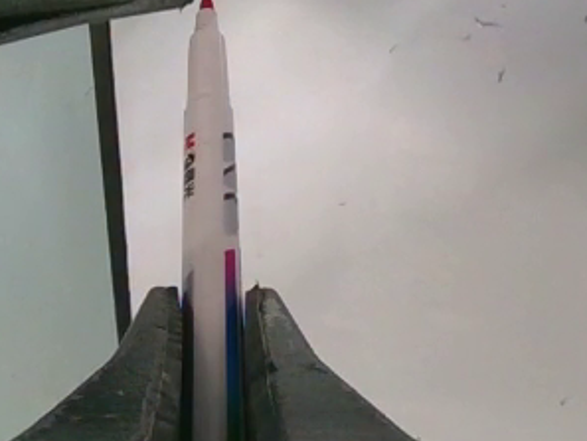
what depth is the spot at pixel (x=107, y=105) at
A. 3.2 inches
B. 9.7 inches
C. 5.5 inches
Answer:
B
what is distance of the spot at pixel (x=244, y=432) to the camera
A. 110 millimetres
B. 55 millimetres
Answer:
A
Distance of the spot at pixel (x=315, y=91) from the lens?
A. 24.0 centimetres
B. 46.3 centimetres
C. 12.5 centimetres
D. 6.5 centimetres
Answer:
A
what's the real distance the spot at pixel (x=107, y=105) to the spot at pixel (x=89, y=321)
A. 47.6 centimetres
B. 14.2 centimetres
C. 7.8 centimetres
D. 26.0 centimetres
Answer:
B
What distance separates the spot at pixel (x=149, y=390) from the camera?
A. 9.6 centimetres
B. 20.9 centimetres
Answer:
A
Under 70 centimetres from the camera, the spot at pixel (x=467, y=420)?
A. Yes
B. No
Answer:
A
